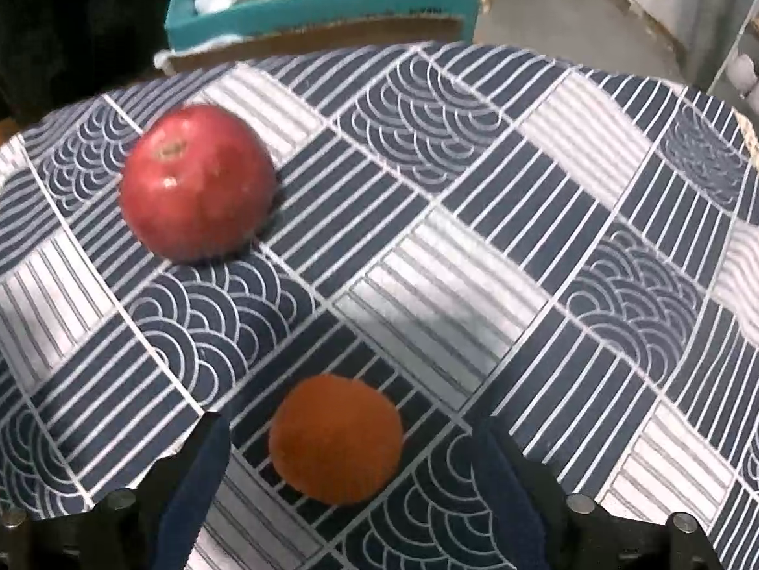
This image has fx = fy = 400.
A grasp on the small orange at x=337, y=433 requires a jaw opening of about 4 cm.
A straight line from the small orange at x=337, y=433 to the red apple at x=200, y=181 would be 10 cm long.
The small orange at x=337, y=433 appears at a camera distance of 12 cm.
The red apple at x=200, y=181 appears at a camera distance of 14 cm.
